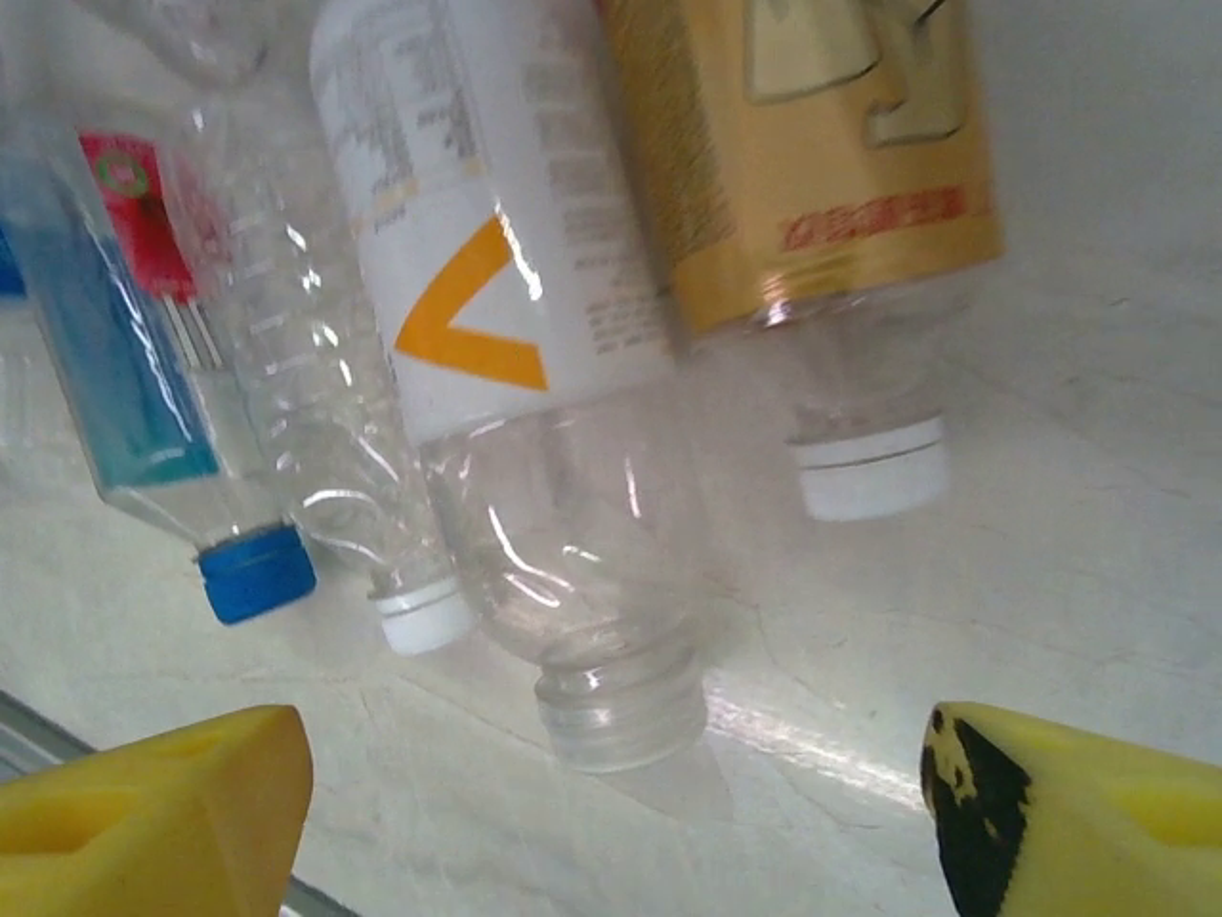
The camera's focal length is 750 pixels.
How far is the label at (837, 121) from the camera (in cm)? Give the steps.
True size ≈ 6.4 cm
Edges: (639, 169), (979, 87)
Size in the image = √((979 - 639)² + (169 - 87)²) = 350 px
Distance = focal length · true size / size in the image = 750 · 6.4 / 350 = 13.7 cm
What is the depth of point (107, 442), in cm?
21.4
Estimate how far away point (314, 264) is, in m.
0.20
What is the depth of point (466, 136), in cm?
14.8
